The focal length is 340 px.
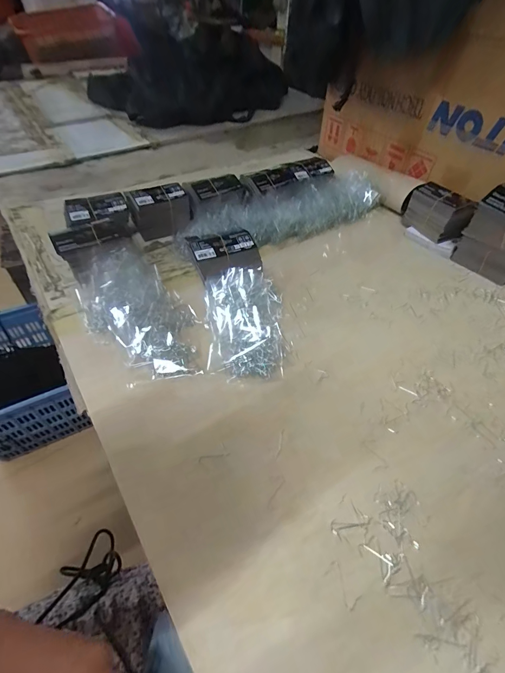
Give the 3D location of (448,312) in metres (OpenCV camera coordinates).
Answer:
(0.311, -0.037, 0.538)

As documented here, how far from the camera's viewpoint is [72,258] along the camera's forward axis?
0.511 metres

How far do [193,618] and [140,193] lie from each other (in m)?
0.613

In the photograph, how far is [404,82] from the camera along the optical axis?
2.267 ft

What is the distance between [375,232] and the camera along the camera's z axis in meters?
0.729

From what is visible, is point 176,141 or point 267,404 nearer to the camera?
point 267,404

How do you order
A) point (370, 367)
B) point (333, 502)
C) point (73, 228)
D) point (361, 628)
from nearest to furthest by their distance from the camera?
1. point (361, 628)
2. point (333, 502)
3. point (370, 367)
4. point (73, 228)

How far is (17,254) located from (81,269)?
2.442 feet

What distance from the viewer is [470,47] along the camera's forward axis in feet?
1.838

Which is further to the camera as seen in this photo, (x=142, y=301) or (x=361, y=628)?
(x=142, y=301)

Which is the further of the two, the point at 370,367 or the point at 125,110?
the point at 125,110

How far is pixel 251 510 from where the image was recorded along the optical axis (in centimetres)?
33.7

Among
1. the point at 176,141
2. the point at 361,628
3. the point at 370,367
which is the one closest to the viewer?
the point at 361,628

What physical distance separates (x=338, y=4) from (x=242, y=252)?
50.9 cm

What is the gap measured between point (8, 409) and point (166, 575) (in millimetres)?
816

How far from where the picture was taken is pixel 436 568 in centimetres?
30.8

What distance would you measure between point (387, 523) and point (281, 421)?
14.5 cm

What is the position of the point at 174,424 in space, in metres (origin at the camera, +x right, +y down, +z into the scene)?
(-0.091, 0.102, 0.394)

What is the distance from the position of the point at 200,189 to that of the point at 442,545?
25.15 inches

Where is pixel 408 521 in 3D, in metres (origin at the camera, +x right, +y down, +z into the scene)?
(0.153, 0.181, 0.334)

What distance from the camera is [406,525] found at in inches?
13.04

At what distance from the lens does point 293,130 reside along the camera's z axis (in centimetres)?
118.3

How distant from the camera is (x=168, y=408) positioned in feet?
1.336
